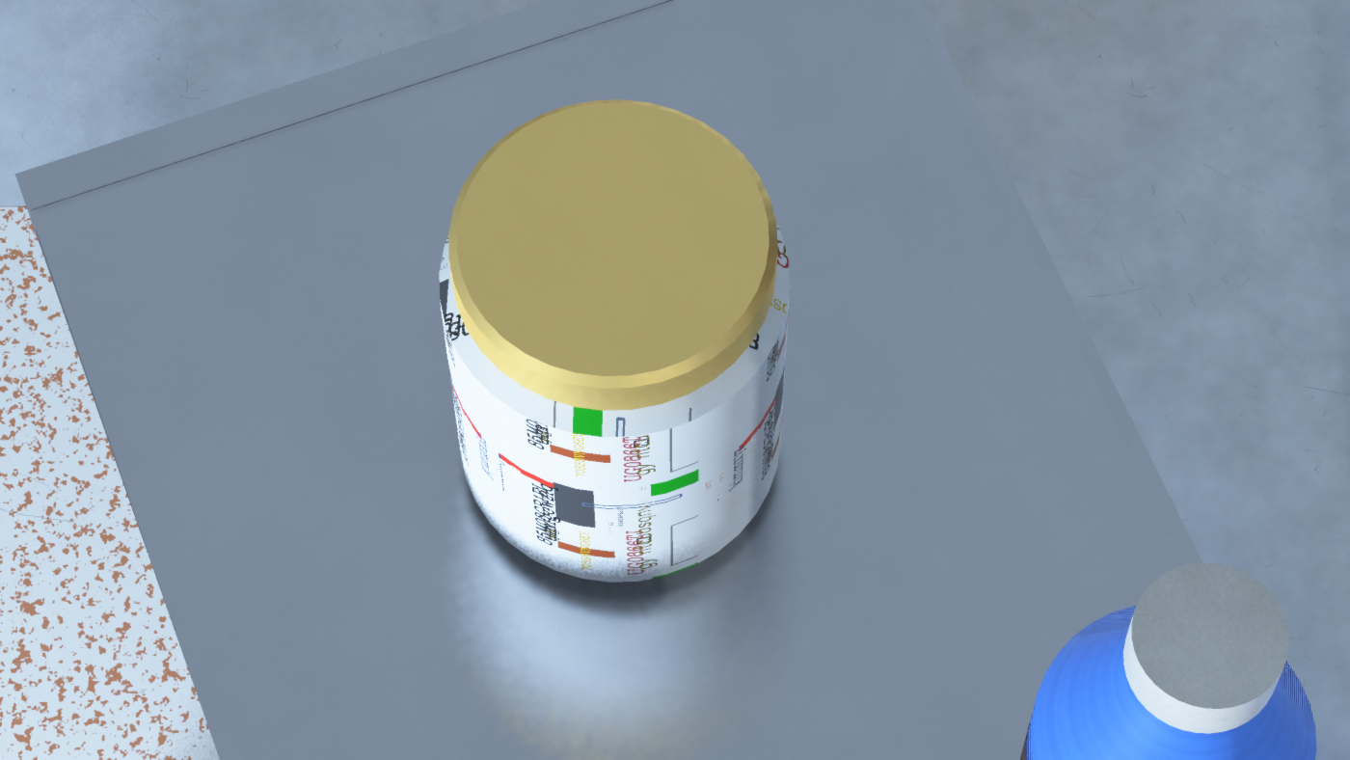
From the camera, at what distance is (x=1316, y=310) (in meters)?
2.592

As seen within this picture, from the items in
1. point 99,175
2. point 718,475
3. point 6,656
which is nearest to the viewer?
point 718,475

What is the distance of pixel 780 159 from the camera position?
89.4 centimetres

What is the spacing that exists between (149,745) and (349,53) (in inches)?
47.96

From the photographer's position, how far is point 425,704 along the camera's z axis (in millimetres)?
826

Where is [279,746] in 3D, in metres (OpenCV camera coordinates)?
(-0.096, 0.088, 0.822)

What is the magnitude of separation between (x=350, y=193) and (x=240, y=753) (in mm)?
156

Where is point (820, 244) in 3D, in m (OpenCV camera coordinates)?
(0.038, -0.035, 0.883)

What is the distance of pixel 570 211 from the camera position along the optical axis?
30.06 inches

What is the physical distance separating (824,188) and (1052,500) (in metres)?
0.105

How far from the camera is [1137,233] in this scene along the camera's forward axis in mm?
2622

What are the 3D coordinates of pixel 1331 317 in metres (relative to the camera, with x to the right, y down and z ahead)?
(0.499, -0.047, 2.589)

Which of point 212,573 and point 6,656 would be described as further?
point 6,656

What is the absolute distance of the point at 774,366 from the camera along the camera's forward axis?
783mm

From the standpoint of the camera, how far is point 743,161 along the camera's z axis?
0.770 meters

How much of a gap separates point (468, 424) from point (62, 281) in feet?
0.454

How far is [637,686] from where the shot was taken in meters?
0.828

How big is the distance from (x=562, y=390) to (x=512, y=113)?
168mm

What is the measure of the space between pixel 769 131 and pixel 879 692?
6.31 inches

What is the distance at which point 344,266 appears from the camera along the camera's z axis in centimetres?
88.0

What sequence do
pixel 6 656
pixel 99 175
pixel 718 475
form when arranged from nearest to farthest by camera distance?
pixel 718 475
pixel 99 175
pixel 6 656

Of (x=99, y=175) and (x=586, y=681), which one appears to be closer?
(x=586, y=681)
